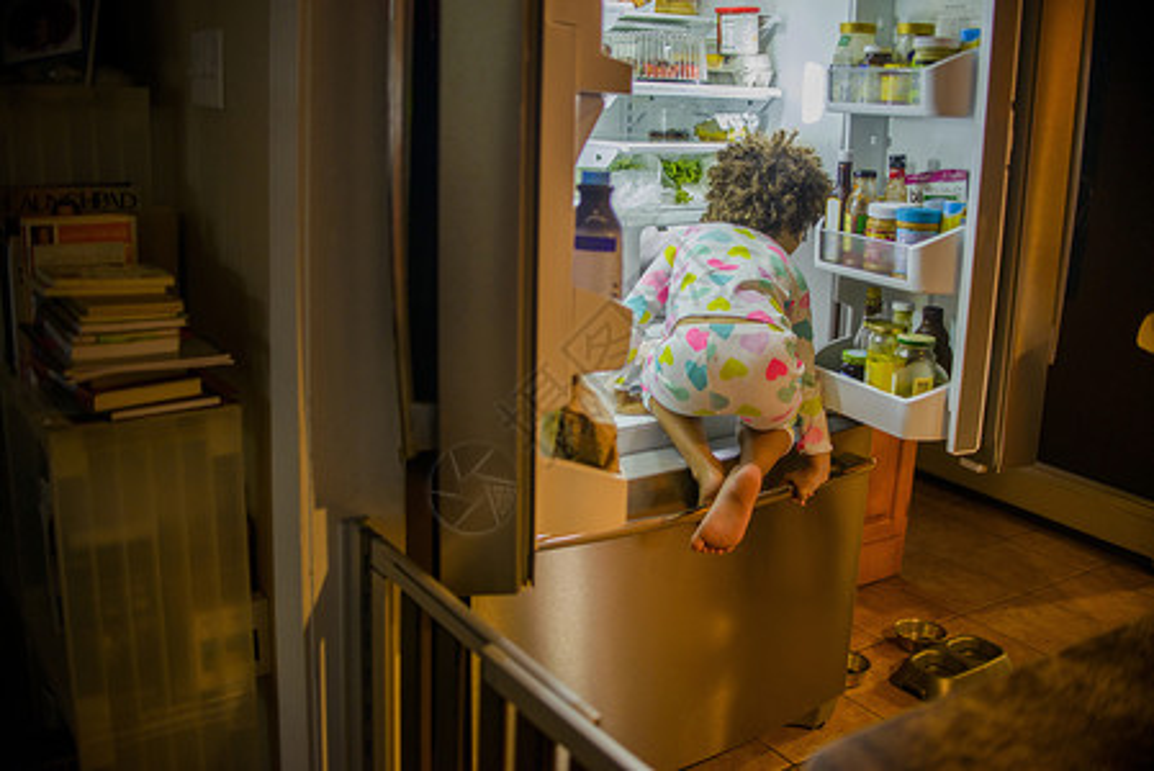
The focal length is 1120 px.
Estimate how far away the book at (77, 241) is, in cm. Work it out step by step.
Endpoints: (19, 244), (138, 237)
Actual size ≈ 21.8 cm
Size in the image = √((138 - 19)² + (244 - 237)²) = 119 px
Distance from the camera = focal length × actual size / size in the image = 1120 × 21.8 / 119 = 205.2 cm
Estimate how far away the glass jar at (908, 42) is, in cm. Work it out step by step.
Endpoints: (908, 21), (908, 63)
Actual size ≈ 10.1 cm
Size in the image = 63 - 21 = 42 px
Distance from the camera = focal length × actual size / size in the image = 1120 × 10.1 / 42 = 269.3 cm
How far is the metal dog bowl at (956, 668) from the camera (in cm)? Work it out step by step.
Endpoints: (896, 686), (996, 644)
Actual size ≈ 29.9 cm
Size in the image = √((996 - 896)² + (686 - 644)²) = 108 px
Distance from the camera = focal length × actual size / size in the image = 1120 × 29.9 / 108 = 310.1 cm
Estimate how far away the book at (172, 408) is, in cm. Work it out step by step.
Endpoints: (108, 415), (222, 399)
Actual size ≈ 19.8 cm
Size in the image = √((222 - 108)² + (415 - 399)²) = 115 px
Distance from the camera = focal length × actual size / size in the image = 1120 × 19.8 / 115 = 192.8 cm
